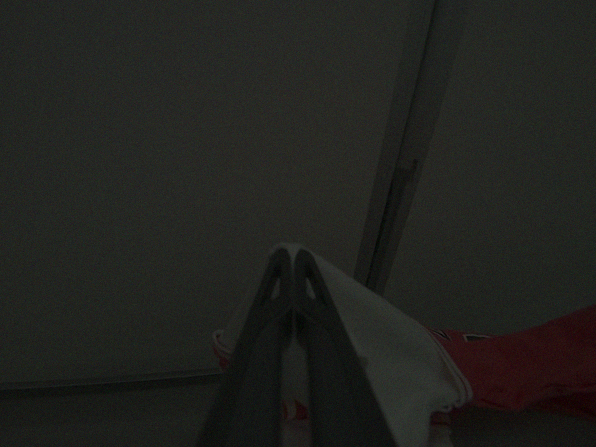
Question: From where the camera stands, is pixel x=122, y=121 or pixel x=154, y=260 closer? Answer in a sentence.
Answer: The nearer one is pixel x=122, y=121.

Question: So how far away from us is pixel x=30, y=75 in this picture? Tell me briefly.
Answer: 296 mm or so.

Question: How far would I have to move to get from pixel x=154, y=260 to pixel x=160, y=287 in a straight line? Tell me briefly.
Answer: Best guess: 51 mm.

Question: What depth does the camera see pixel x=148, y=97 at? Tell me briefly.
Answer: Estimated at 326 mm.

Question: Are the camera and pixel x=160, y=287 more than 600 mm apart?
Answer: No.

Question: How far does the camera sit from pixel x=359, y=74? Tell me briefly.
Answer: 361 mm from the camera.

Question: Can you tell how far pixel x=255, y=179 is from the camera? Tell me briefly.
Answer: Around 393 mm.

